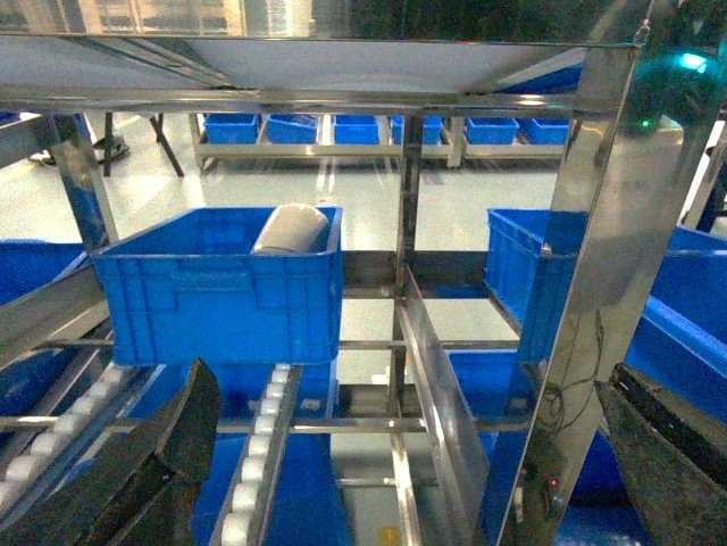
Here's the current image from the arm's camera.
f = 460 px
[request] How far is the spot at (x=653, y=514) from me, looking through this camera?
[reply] 8.4cm
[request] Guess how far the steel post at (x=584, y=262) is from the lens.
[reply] 19.9cm
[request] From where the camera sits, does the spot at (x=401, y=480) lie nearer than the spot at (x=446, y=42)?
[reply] No
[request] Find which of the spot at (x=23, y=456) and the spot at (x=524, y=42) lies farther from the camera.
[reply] The spot at (x=23, y=456)
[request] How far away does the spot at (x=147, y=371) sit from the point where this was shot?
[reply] 69.8cm
